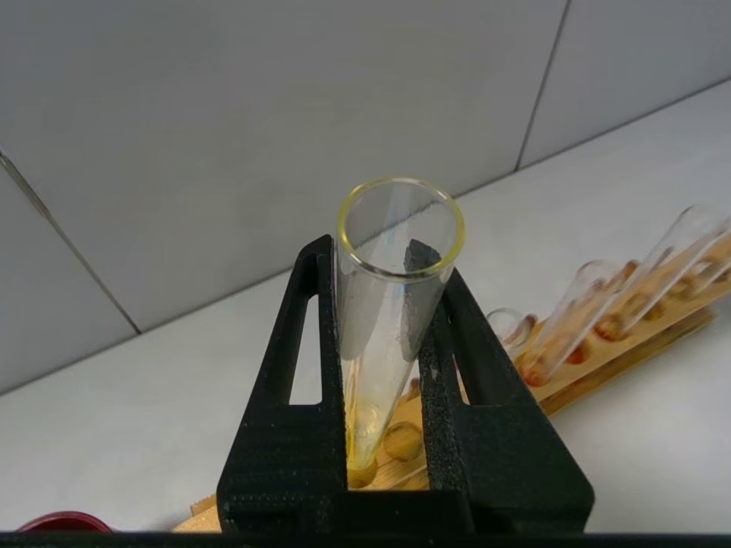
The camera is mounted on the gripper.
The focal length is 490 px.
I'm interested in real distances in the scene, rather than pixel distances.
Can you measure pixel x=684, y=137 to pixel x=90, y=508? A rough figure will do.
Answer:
Roughly 652mm in a straight line.
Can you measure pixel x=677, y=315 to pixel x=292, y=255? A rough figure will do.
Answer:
Roughly 287mm in a straight line.
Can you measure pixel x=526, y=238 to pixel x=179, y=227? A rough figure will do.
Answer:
Roughly 306mm in a straight line.
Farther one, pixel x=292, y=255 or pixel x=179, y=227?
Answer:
Pixel x=292, y=255 is the more distant one.
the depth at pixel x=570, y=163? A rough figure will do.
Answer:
Roughly 521mm from the viewpoint.
